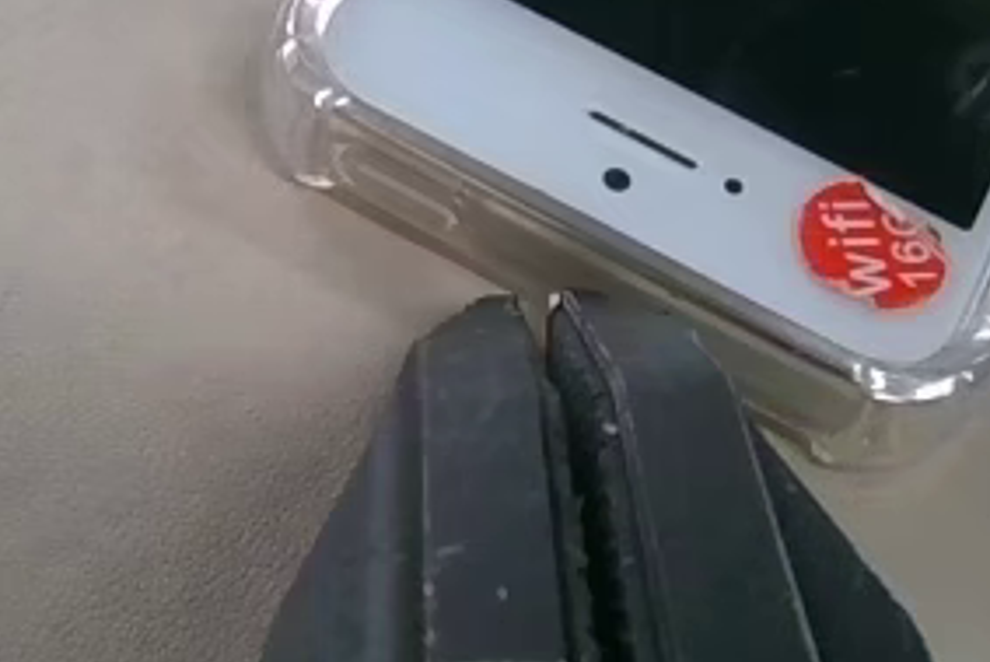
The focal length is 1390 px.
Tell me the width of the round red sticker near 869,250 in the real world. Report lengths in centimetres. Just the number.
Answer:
1.1
